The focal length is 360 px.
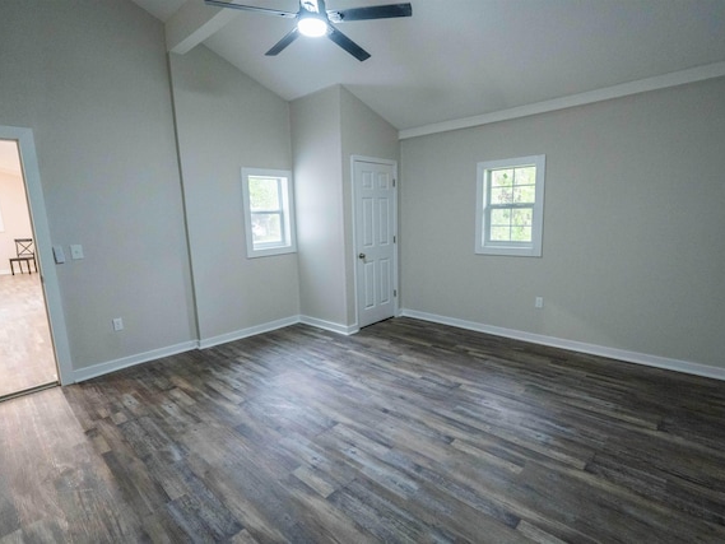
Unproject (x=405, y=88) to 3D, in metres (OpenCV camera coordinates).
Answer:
(0.47, -2.00, 3.93)

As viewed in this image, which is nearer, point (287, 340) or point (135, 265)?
point (135, 265)

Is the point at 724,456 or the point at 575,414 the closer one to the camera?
the point at 724,456

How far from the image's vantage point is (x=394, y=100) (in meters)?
4.20

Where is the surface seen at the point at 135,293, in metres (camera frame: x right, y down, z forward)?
(-2.33, 0.22, 3.70)

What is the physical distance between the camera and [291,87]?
4.31m

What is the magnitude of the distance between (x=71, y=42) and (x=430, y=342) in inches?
177

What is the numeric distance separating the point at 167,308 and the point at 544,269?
4139 millimetres

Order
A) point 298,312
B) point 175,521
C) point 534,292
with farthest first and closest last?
1. point 298,312
2. point 534,292
3. point 175,521

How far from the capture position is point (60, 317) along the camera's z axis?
326 centimetres

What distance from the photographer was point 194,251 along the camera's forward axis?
13.1 feet

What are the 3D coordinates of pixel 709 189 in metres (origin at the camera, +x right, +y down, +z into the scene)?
(2.88, -0.69, 3.00)

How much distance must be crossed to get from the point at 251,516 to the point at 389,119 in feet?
14.3

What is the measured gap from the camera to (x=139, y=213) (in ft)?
11.9

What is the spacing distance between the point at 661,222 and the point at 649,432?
1.89m

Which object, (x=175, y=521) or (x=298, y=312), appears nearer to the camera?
(x=175, y=521)

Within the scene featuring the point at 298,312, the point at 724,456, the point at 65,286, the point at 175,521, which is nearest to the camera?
the point at 175,521

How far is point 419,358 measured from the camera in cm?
373

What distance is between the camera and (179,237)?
393 cm

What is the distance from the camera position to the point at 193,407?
2.89 meters

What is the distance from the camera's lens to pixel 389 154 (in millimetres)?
4813

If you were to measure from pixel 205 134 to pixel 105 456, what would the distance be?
317 centimetres

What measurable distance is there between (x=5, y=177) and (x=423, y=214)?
11337mm
